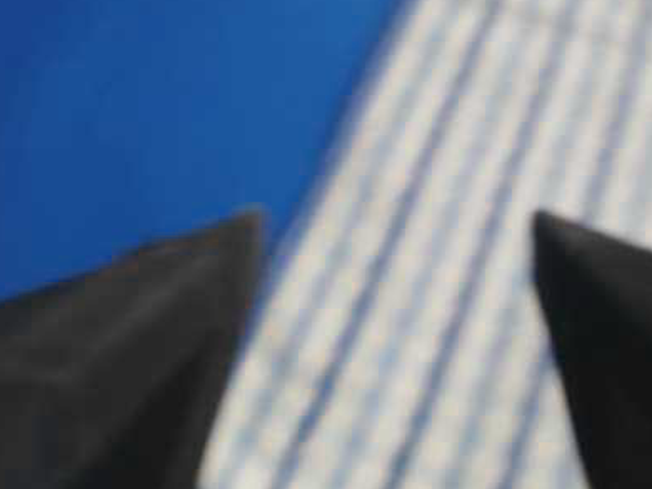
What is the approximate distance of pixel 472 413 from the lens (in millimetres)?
296

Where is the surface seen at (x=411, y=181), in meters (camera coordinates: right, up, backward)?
(0.027, 0.020, -0.336)

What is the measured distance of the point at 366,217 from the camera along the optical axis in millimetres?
329

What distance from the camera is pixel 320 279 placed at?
1.046 ft

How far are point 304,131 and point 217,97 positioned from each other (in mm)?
32

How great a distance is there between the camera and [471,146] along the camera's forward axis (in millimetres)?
342

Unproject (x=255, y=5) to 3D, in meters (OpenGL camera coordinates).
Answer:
(-0.025, 0.085, -0.376)

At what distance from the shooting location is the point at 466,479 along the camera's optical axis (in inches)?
11.29

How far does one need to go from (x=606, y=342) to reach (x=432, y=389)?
17.5 centimetres

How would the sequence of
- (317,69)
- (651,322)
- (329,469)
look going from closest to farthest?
1. (651,322)
2. (329,469)
3. (317,69)

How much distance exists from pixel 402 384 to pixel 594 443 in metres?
0.167

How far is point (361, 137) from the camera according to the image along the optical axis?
34.5 cm

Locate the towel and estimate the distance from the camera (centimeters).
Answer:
[621, 50], 36.2 centimeters

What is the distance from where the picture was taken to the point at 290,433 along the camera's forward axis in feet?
0.968

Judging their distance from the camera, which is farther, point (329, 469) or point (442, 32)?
point (442, 32)

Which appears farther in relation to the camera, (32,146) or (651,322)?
(32,146)

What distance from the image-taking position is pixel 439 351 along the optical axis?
306 mm

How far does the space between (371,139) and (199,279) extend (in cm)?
21.9
